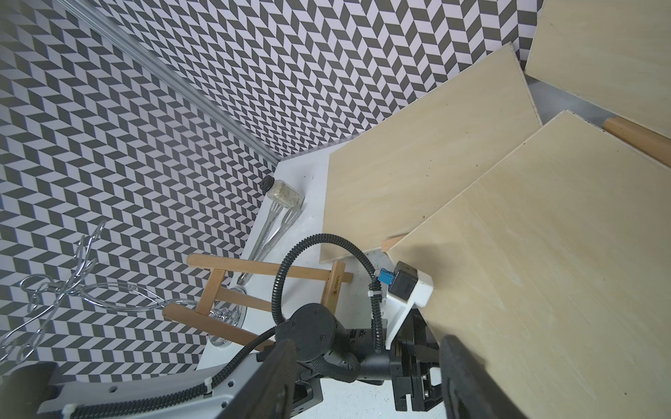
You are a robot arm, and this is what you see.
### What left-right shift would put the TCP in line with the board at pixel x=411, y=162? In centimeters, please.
Right: 11.9 centimeters

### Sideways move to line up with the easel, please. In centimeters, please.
Left: 21.9 centimeters

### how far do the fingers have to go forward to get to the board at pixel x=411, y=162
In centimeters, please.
Approx. 38.9 centimeters

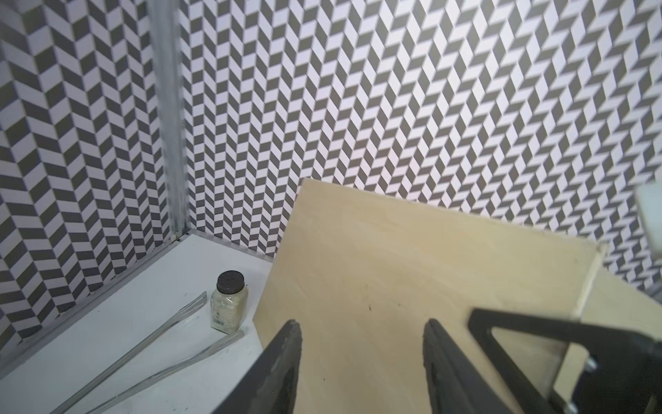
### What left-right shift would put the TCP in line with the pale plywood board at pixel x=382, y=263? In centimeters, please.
Right: 4.2 centimeters

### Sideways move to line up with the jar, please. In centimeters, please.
Left: 20.0 centimeters

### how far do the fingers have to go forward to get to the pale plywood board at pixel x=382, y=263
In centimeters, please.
Approx. 12.6 centimeters

